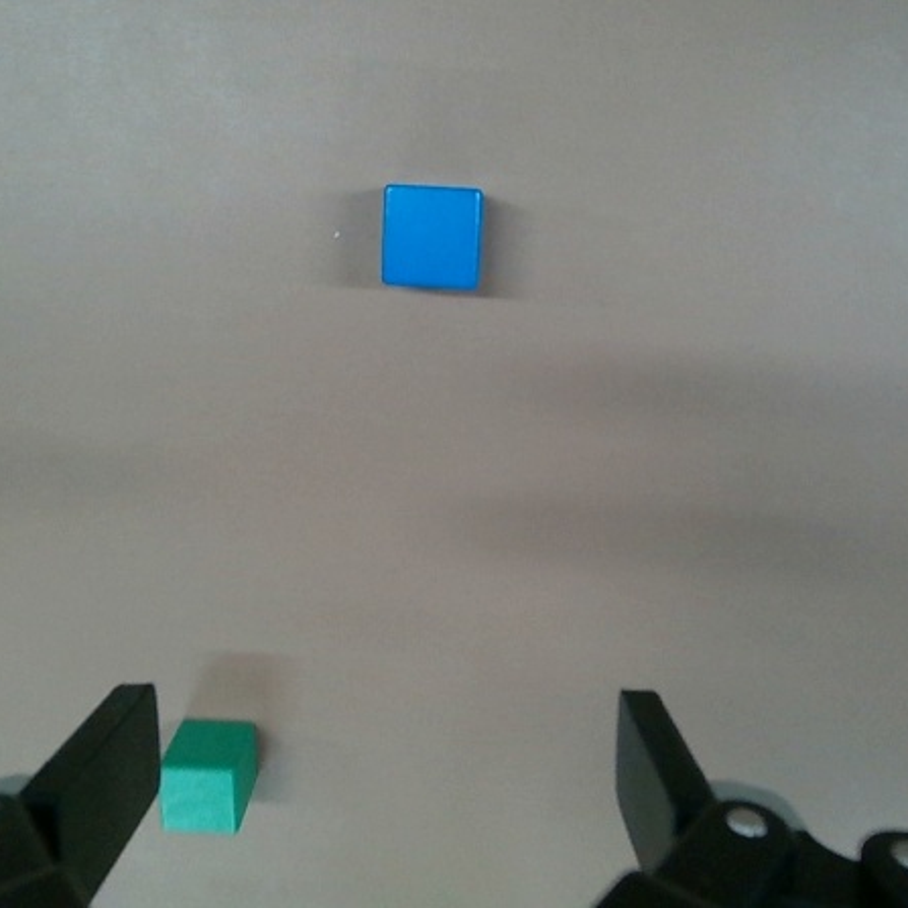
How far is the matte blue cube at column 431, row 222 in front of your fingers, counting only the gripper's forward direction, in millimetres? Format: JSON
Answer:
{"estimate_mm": 245}
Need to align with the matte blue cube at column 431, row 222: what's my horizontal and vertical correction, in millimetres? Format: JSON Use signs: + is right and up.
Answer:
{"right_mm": 5, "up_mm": 133}
